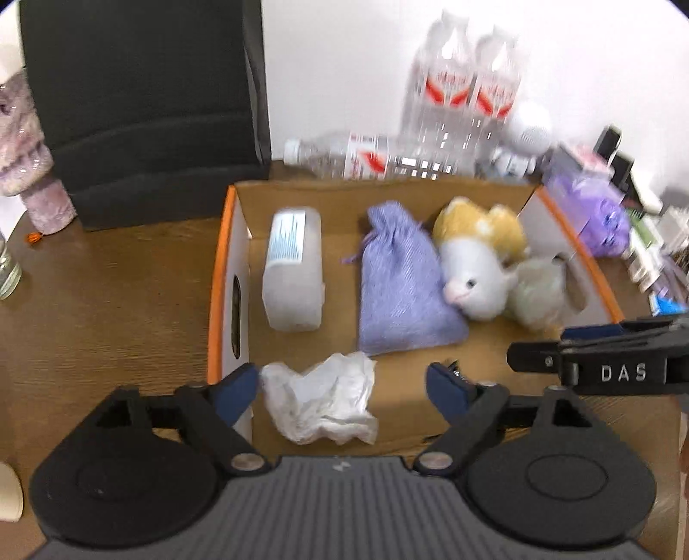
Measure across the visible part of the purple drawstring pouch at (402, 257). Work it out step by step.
True span: about 13.0 cm
Endpoints: (394, 201), (415, 349)
Span in the image = sqrt((415 - 394)^2 + (349 - 201)^2) = 149 px
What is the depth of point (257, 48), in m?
0.247
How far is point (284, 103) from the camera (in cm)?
35.5
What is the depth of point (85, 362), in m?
0.228
